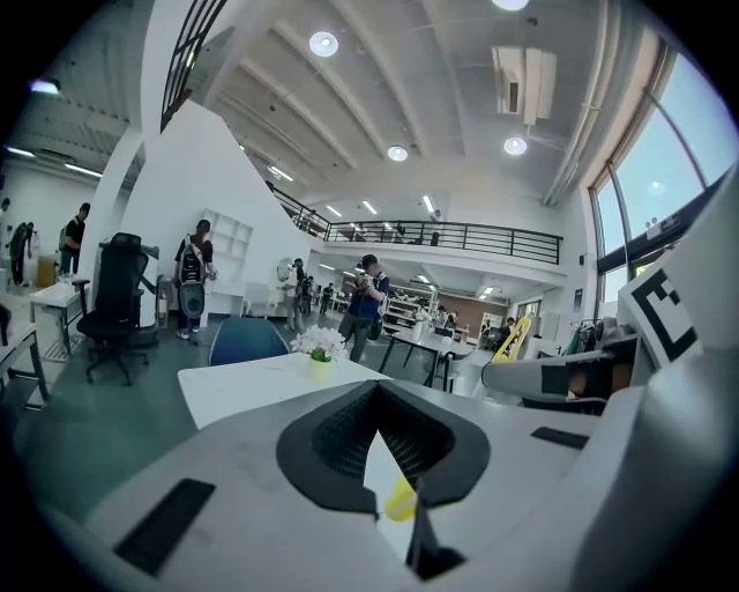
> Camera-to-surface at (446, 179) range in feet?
Roughly 15.2 ft from the viewpoint.
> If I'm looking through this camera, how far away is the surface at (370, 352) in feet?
Its depth is about 11.3 ft.
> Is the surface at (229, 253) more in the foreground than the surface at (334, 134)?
Yep
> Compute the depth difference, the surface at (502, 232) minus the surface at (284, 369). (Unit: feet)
Just about 10.5 ft.
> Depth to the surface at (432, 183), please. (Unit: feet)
Close to 15.9 ft.
